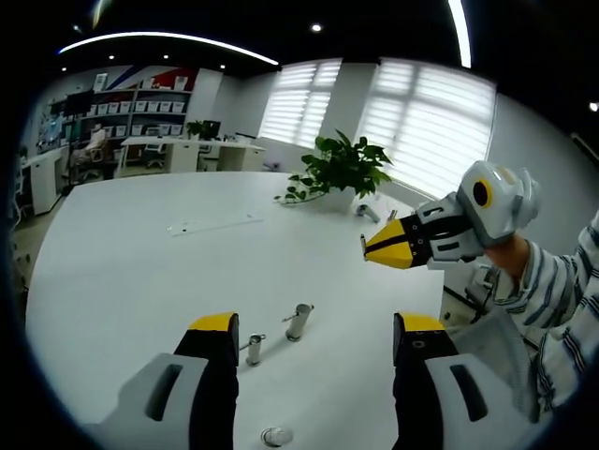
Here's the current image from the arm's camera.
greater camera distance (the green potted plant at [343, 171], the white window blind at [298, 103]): white window blind
